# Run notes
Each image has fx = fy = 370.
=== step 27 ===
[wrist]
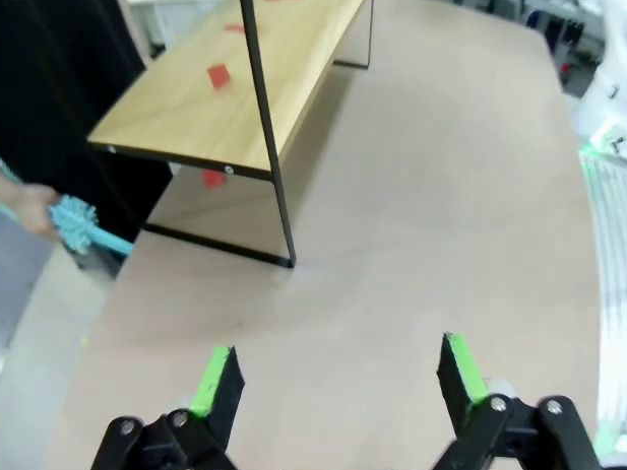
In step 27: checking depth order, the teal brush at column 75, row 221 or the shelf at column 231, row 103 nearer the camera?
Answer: shelf
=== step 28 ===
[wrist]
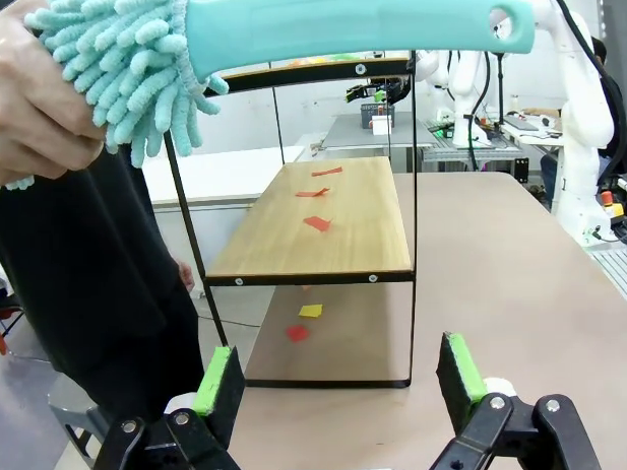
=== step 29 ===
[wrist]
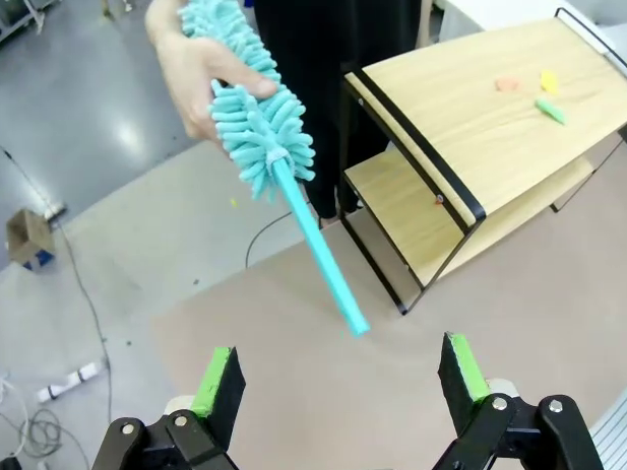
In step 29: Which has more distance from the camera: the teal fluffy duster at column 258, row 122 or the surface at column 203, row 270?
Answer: surface at column 203, row 270
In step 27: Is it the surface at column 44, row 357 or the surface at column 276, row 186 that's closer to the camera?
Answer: surface at column 276, row 186
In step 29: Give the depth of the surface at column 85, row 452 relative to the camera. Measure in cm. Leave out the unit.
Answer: 124.6
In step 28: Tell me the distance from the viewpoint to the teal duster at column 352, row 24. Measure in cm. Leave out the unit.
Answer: 12.6
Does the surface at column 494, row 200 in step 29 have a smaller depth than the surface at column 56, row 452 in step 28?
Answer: yes
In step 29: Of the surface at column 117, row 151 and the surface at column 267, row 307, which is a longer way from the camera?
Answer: surface at column 117, row 151
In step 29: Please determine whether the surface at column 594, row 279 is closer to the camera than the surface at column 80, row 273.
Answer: yes
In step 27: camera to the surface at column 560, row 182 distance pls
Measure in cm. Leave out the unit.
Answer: 46.6
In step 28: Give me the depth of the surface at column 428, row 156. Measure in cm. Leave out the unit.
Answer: 197.0
